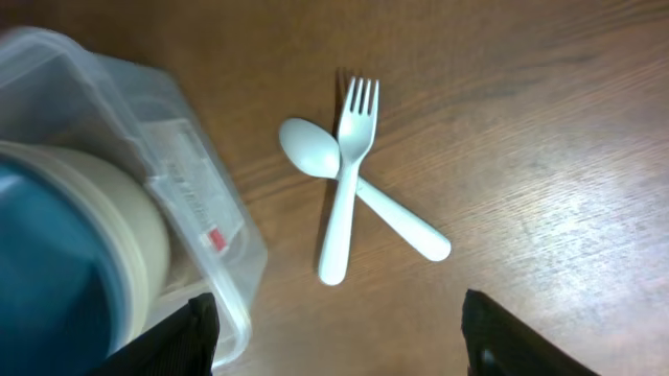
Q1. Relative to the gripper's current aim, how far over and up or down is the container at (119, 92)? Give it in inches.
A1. left 4.0 and up 1.8

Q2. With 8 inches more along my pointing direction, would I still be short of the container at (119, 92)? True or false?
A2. False.

